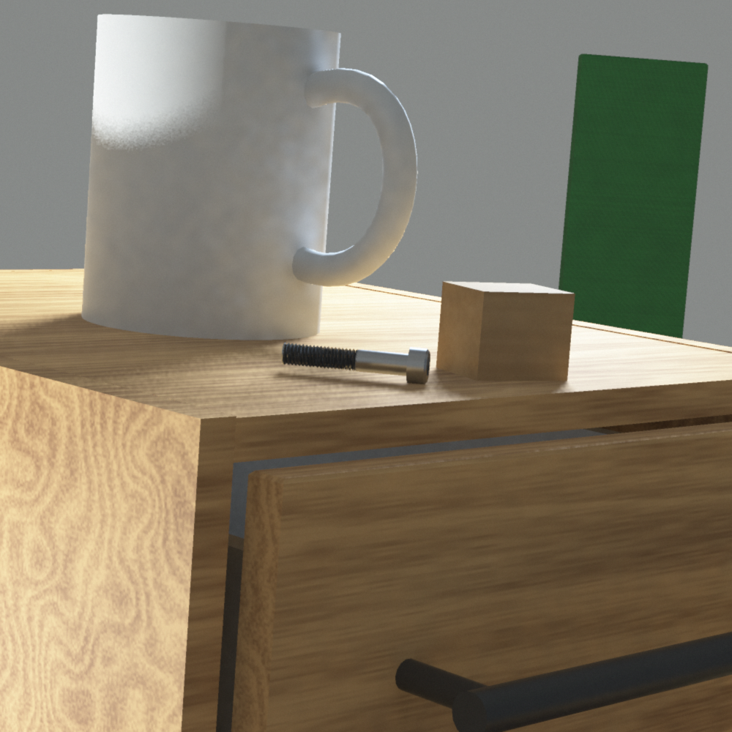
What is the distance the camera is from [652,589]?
0.545 m

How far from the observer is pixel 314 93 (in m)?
0.582

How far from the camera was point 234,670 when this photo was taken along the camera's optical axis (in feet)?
1.515

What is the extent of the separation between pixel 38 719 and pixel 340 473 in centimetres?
10.2

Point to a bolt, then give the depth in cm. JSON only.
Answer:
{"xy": [361, 360], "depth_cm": 52.0}

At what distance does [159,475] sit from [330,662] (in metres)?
0.059

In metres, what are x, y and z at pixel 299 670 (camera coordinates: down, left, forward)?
(0.069, 0.015, 0.456)

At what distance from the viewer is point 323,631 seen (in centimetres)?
45.9

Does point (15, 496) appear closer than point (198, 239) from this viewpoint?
Yes

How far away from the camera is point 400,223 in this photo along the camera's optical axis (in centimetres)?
57.2

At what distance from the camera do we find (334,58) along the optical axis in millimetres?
597

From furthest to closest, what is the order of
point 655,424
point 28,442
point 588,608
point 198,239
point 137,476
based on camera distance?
point 655,424 → point 198,239 → point 588,608 → point 28,442 → point 137,476

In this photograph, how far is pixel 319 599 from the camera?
0.457 metres

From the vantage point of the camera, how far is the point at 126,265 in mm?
585

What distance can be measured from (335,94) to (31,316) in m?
0.114

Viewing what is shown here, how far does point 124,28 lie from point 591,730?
0.782 feet

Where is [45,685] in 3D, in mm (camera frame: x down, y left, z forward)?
(78, 78, 486)

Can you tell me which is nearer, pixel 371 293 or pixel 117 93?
pixel 117 93

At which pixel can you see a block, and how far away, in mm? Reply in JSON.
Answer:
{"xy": [505, 331], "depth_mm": 537}
